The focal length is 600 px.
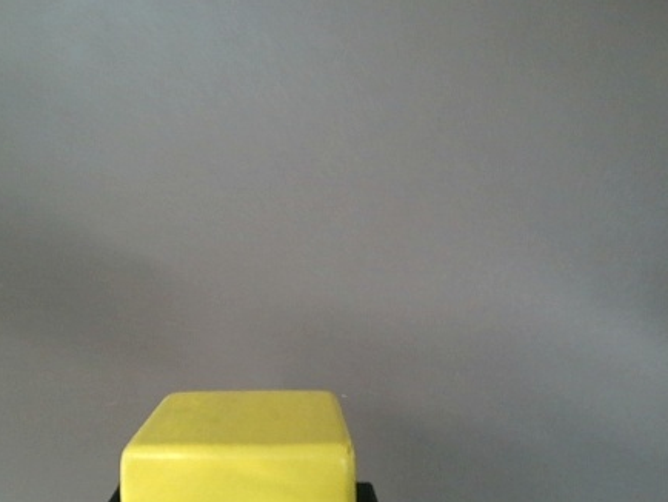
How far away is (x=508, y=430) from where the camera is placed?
1.047ft

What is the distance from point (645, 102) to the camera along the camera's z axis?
30.0cm

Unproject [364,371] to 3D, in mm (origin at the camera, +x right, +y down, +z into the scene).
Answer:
(16, 64, 315)

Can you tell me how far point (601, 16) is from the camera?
296 millimetres

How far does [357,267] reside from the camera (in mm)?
309

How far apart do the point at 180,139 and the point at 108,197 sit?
0.05 m

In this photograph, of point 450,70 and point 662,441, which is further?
point 662,441

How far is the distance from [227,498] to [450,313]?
0.675 ft

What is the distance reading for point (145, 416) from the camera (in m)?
0.32

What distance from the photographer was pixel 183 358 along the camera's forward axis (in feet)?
1.03

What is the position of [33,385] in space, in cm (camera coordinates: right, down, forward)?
(-16.8, 7.5, 31.5)

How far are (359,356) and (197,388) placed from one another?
3.52 inches

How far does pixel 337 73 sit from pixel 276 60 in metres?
0.03

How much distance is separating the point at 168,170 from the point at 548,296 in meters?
0.20

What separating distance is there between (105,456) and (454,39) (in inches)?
11.27

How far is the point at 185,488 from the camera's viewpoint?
0.12m

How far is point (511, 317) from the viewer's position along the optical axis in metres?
0.31

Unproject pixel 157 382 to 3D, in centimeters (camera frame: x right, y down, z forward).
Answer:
(-9.6, 7.2, 31.5)

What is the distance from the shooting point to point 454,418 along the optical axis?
31.8cm
